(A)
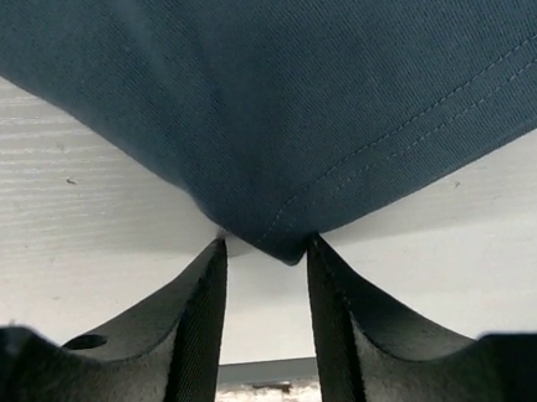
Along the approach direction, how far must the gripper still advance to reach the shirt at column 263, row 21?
0.8 cm.
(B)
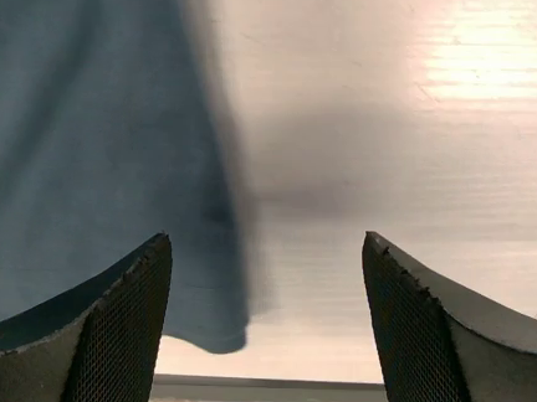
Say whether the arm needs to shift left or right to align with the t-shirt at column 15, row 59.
Left.
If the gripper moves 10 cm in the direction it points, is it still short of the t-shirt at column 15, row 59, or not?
No.
